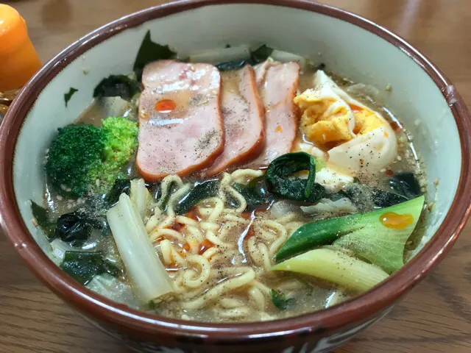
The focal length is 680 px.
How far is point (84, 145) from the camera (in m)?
0.295
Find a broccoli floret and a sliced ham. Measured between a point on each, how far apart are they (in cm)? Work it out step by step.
Broccoli floret: at (90, 156), depth ≈ 29.5 cm
Sliced ham: at (180, 122), depth ≈ 31.7 cm
Gap across the image ≈ 4.0 cm
Depth gap = 31.7 − 29.5 = 2.2 cm
Distance = √(gap across the image² + depth gap²) = √(4.0² + 2.2²) = 4.6 cm
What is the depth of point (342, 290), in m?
0.253
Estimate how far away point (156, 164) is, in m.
0.301
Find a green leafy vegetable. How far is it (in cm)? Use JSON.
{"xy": [360, 234], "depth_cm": 26.0}
